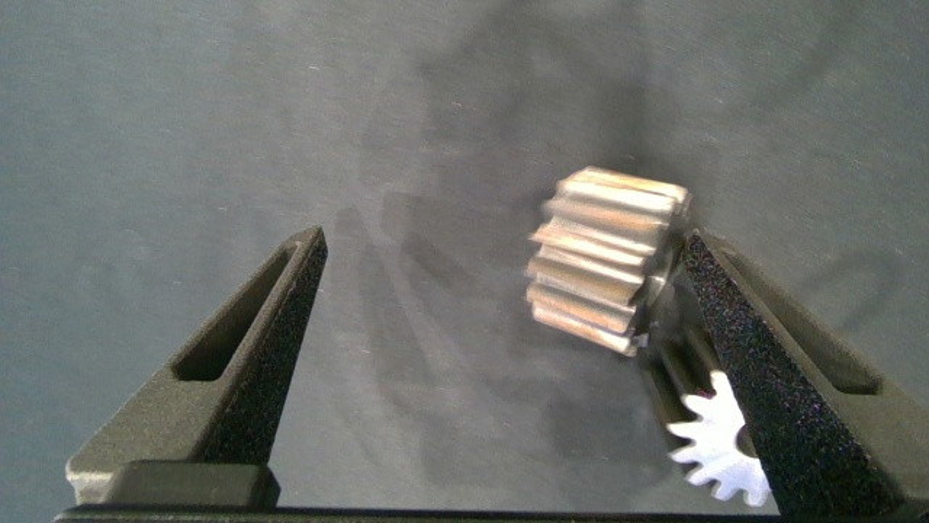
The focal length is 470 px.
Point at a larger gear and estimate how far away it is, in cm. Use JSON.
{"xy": [719, 453], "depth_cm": 12.6}
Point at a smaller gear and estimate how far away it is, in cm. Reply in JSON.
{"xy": [604, 262], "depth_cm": 12.3}
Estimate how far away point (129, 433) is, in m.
0.067
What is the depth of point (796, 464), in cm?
8.0
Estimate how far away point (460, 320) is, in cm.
16.0
